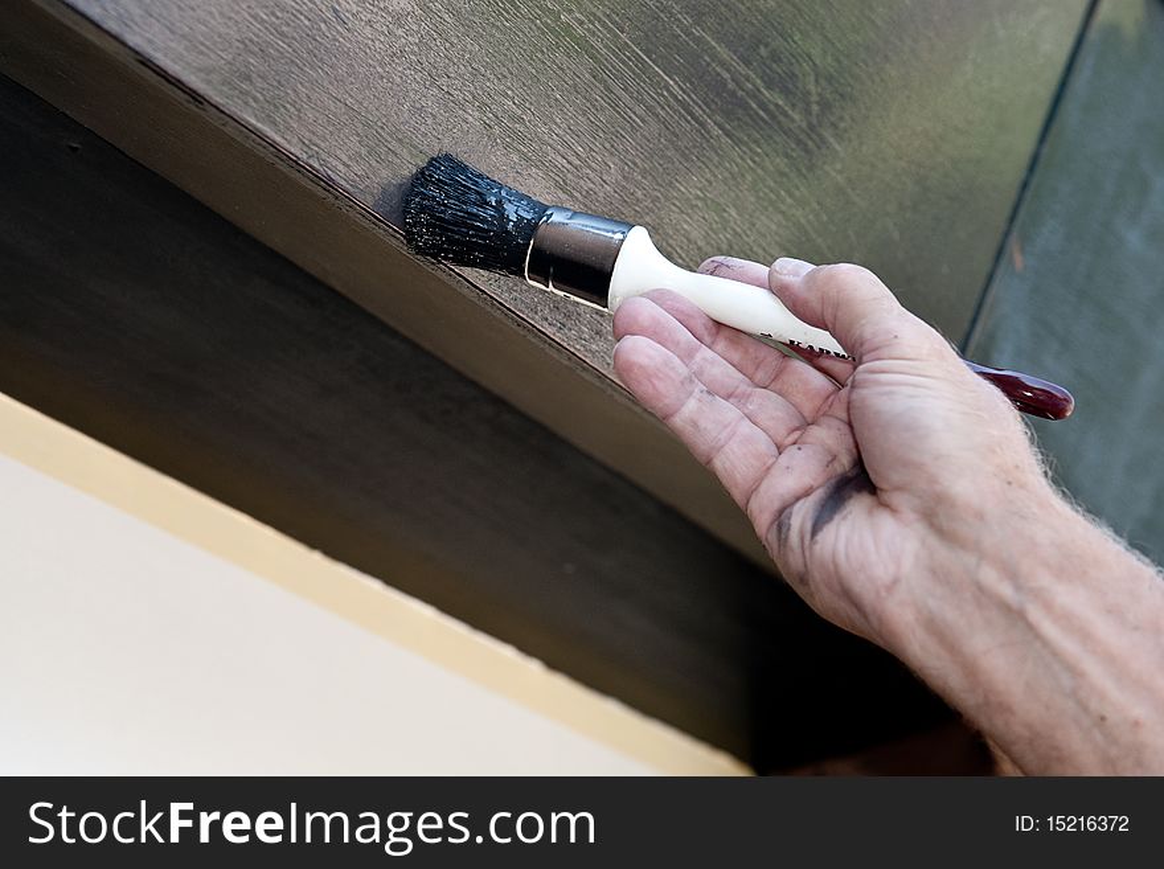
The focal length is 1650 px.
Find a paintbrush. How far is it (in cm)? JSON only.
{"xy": [615, 265], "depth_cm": 60.1}
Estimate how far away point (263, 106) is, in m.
0.559
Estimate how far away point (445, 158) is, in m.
0.601
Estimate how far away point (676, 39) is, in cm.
65.5
